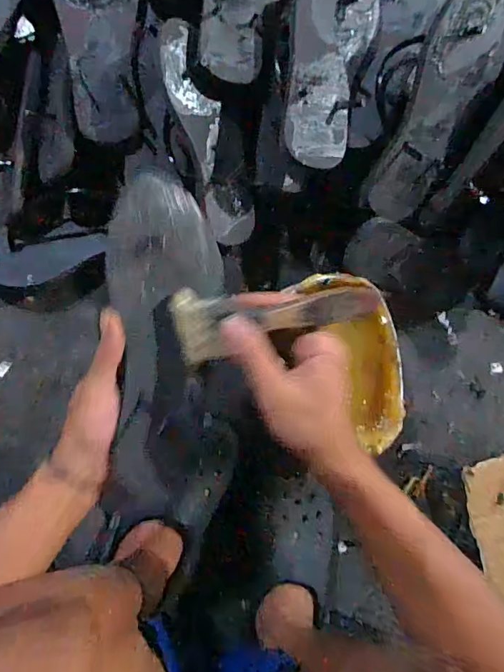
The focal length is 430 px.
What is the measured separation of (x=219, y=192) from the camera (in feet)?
1.502

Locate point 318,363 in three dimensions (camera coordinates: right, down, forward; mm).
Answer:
(46, 16, 317)

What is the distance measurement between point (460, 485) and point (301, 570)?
0.219 metres

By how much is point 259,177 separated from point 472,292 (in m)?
0.325

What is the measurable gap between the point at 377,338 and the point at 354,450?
0.696 ft

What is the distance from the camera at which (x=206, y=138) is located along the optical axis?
43.8 centimetres

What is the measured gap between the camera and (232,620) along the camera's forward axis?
0.518 metres

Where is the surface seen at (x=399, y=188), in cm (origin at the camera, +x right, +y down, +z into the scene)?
(15.9, -16.3, 46.7)

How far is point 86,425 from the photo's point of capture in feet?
1.063

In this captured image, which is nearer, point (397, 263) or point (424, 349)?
point (397, 263)

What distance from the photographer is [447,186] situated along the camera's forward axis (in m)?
0.481

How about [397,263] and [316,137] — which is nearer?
[316,137]

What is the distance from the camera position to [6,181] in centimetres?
49.9

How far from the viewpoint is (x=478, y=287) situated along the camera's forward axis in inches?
23.53

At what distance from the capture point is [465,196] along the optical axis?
49.3 centimetres

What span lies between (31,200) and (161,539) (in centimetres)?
41.4

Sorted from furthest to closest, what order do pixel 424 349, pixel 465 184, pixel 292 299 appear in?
1. pixel 424 349
2. pixel 465 184
3. pixel 292 299

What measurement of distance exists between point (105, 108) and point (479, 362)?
0.565 metres

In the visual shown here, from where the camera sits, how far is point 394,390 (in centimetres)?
51.3

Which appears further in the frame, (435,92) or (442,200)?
(442,200)

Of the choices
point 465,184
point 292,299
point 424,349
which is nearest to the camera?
point 292,299

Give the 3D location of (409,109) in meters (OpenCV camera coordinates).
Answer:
(0.162, -0.236, 0.433)

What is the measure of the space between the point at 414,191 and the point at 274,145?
162 mm
